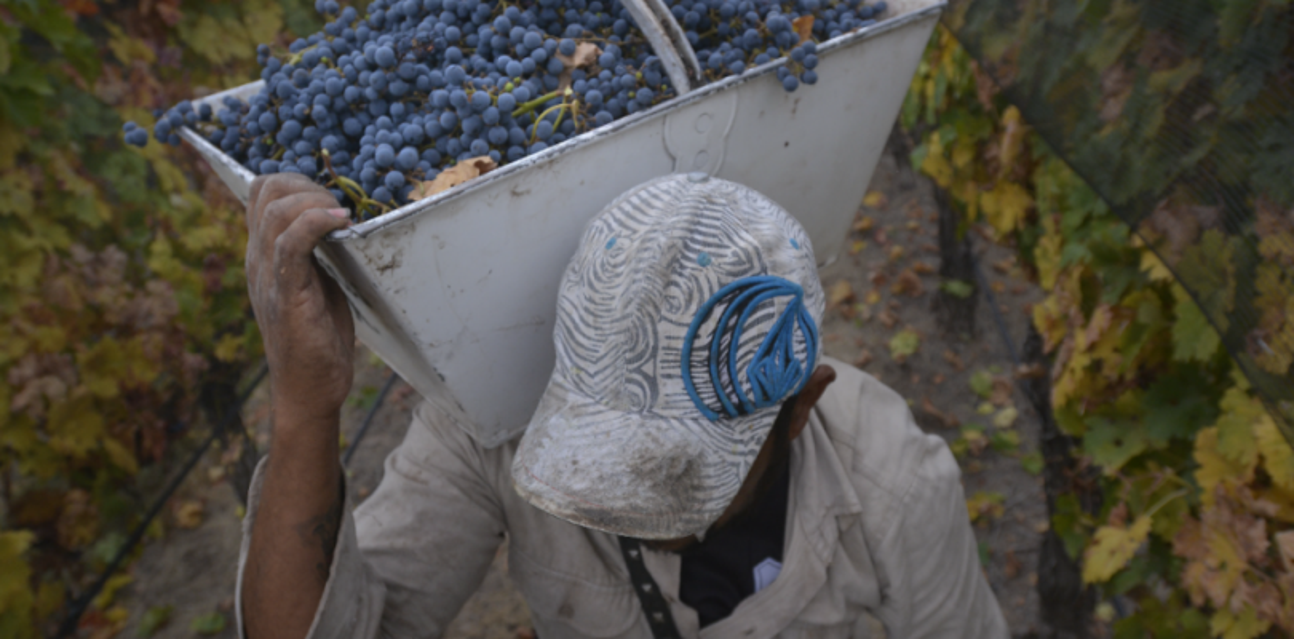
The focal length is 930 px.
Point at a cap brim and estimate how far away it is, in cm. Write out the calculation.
Pixel: (635, 465)
Opposite edges: (513, 462), (746, 472)
Span in the image = sqrt((746 - 513)^2 + (472 - 462)^2) = 233 px
Actual span ≈ 16.1 cm
Distance = focal length * actual span / span in the image = 930 * 16.1 / 233 = 64.3 cm
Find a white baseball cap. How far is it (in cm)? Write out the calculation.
Pixel: (670, 358)
Opposite edges: (593, 527), (750, 189)
Span in the image = sqrt((750 - 593)^2 + (527 - 189)^2) = 373 px
Actual span ≈ 25.6 cm
Distance = focal length * actual span / span in the image = 930 * 25.6 / 373 = 63.8 cm
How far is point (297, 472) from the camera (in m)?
0.723
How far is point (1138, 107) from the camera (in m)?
0.857
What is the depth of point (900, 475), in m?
0.847
